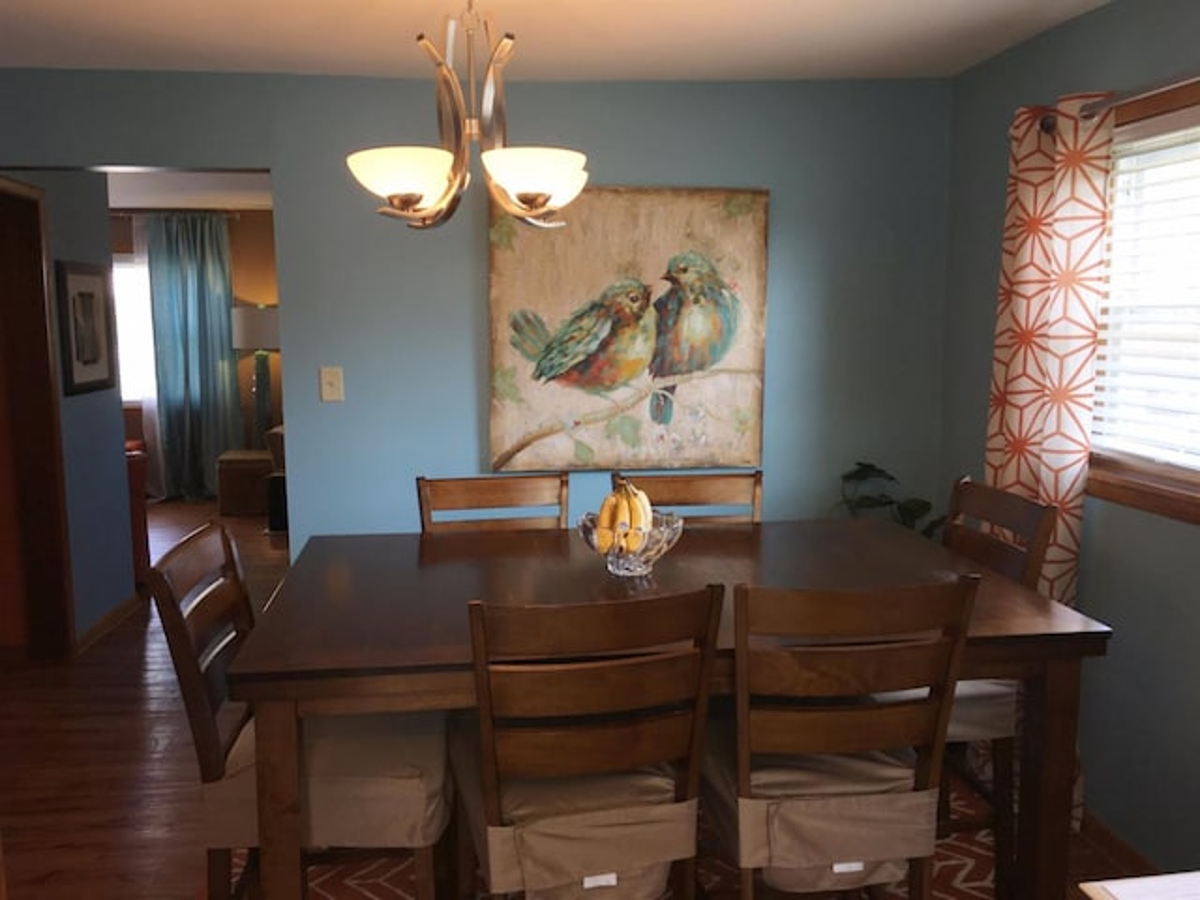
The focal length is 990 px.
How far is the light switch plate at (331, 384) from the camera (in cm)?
350.8
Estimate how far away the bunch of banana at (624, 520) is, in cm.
221.7
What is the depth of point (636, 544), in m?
2.266
